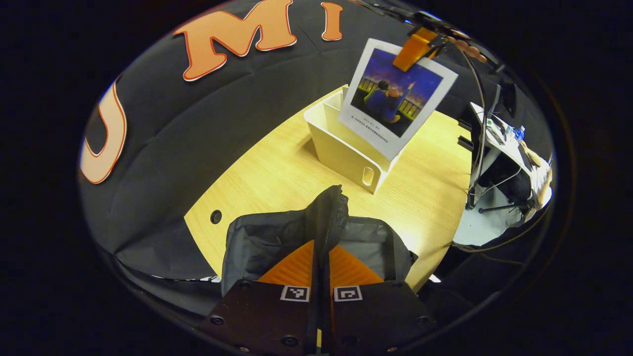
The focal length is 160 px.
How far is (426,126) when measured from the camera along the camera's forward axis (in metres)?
0.52

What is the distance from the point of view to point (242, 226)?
0.34m

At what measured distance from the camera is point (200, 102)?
28.6 cm

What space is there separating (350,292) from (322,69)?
765 mm

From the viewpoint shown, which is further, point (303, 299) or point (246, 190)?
point (246, 190)

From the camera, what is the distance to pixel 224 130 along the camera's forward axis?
421mm

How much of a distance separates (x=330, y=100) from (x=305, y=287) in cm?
45.4

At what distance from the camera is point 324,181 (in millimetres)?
463

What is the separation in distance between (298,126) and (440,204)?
0.60 m

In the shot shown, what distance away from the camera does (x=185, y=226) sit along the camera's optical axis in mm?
465

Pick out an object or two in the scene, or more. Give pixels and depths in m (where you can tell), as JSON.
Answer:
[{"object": "held book", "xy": [396, 101]}, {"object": "bookshelf", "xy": [341, 148], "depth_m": 0.348}, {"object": "schoolbag", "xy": [277, 237], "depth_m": 0.326}]

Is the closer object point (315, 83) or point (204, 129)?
point (204, 129)

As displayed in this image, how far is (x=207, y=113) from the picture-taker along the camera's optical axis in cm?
33.0

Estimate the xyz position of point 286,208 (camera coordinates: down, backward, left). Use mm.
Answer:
(87, -433, 82)

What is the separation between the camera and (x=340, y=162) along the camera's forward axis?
1.329 feet

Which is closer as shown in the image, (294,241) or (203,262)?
(294,241)

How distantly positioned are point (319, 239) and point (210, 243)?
0.47 m

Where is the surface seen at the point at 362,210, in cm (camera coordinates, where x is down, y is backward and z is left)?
(8.9, -39.7, -12.4)
